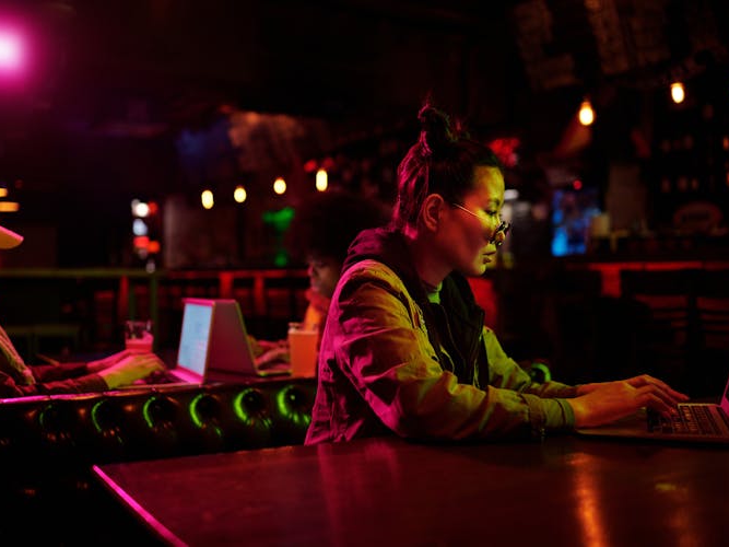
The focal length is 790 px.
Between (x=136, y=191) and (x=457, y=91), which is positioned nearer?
(x=457, y=91)

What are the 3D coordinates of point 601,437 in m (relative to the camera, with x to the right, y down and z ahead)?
(0.44, 0.30, 1.48)

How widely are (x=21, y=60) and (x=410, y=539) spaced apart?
6.87 meters

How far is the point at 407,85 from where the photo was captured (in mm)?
8966

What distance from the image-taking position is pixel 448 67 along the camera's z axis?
367 inches

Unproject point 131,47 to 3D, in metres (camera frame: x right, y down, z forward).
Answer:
(-2.12, -2.05, 7.16)

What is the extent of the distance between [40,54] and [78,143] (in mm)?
7722

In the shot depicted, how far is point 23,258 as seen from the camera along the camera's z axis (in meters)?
8.37

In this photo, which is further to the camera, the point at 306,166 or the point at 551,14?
the point at 306,166

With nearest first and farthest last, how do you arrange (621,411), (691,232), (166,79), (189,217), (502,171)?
(621,411) → (502,171) → (166,79) → (691,232) → (189,217)

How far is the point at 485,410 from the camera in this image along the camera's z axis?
4.75 feet

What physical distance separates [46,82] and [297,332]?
208 inches

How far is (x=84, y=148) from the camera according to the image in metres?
14.3

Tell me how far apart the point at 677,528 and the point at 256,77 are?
297 inches

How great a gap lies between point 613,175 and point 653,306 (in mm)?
5618

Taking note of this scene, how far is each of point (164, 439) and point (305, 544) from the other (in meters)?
1.21

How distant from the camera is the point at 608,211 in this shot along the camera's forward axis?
1147 cm

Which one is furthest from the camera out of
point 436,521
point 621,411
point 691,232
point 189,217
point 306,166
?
point 189,217

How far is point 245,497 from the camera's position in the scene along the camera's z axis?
1.08 m

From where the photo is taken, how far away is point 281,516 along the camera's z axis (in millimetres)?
981

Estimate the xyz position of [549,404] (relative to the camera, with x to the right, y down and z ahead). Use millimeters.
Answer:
(348, 246, 1501)

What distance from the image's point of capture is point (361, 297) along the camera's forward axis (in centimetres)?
159

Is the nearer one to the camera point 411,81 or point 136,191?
point 411,81
